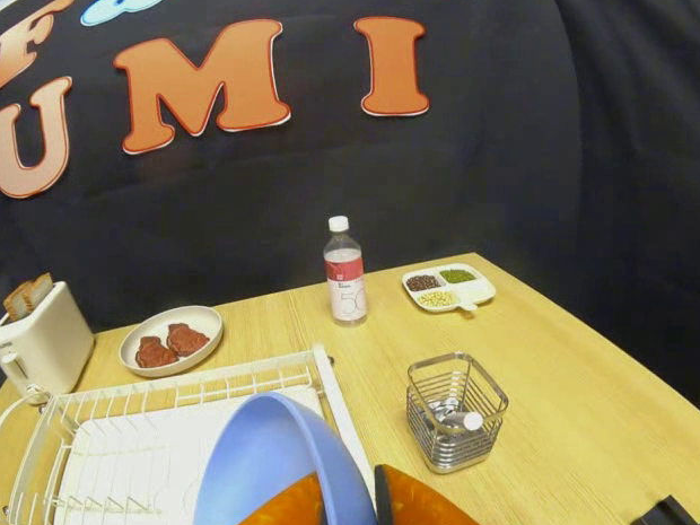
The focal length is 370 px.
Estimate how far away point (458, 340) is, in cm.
53.6
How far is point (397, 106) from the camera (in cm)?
65.2
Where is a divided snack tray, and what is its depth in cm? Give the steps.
Position in the image: (448, 288)
Opposite edges: (406, 290), (493, 285)
Span in the image = √((493 − 406)² + (290 − 285)²) = 87 px
Actual span ≈ 16.2 cm
Distance from the camera = focal length × actual span / span in the image = 370 × 16.2 / 87 = 68.9 cm
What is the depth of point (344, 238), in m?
0.529
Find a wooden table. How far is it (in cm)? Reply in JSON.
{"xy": [591, 427], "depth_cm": 34.8}
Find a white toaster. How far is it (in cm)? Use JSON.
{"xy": [40, 342], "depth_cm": 40.9}
